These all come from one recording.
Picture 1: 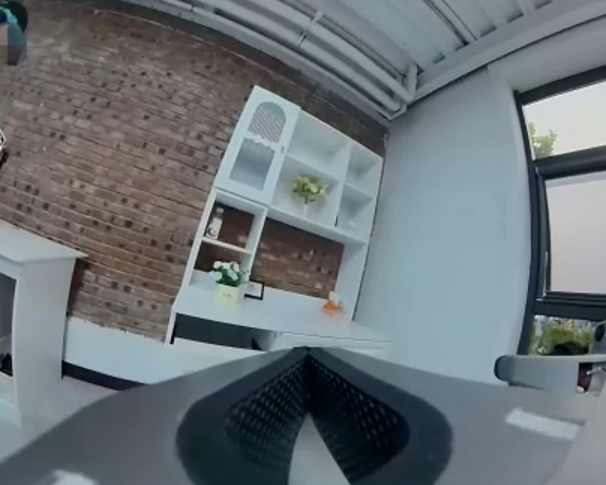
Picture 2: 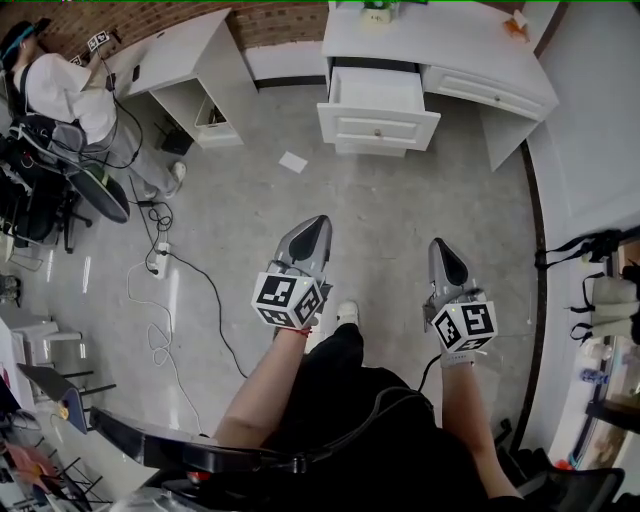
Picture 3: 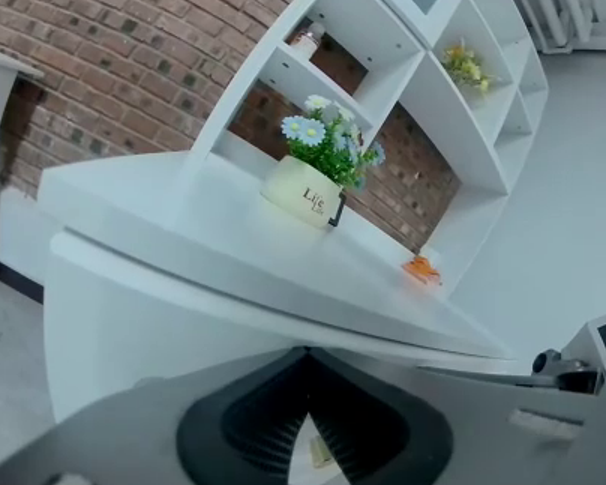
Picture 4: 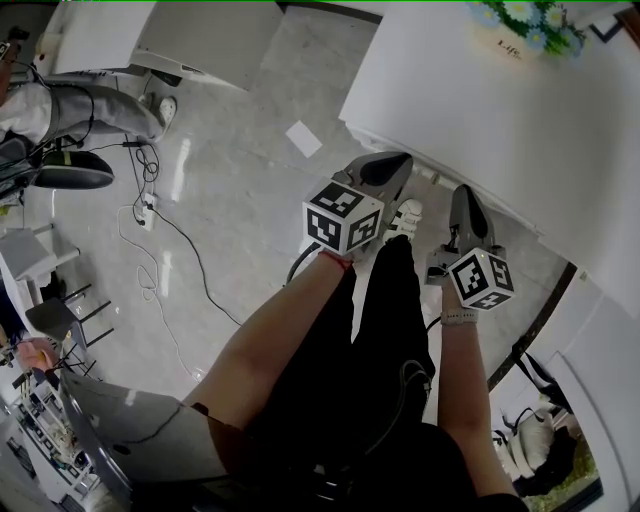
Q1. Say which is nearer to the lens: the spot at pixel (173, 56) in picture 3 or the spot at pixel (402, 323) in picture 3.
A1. The spot at pixel (402, 323) in picture 3.

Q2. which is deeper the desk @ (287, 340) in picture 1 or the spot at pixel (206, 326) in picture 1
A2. The spot at pixel (206, 326) in picture 1.

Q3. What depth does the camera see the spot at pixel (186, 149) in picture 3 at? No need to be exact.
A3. 0.6 meters.

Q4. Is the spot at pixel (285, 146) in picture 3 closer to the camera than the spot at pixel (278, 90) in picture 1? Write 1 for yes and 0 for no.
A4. 1

